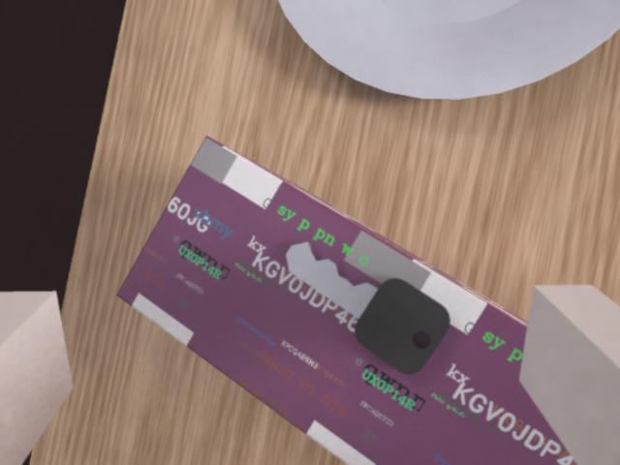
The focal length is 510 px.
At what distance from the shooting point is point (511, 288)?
0.673 ft

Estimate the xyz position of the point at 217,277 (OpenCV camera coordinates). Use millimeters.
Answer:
(-24, 12, 134)

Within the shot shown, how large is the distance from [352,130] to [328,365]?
0.13m

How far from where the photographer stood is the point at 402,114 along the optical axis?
0.22m

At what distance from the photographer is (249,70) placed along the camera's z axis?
23.9cm

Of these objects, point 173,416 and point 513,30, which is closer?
point 513,30

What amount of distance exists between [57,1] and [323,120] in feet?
1.96

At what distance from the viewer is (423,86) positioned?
0.20m

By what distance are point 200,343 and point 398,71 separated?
0.445 ft

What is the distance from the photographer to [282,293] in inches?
5.08

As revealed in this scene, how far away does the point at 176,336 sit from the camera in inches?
5.33

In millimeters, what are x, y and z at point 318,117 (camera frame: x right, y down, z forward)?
(4, -51, 229)

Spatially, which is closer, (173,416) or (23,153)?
(173,416)

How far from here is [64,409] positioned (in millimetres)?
253

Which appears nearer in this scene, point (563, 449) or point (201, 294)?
point (563, 449)

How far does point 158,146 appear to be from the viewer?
0.25 m

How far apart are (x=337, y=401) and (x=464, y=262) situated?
0.351 feet
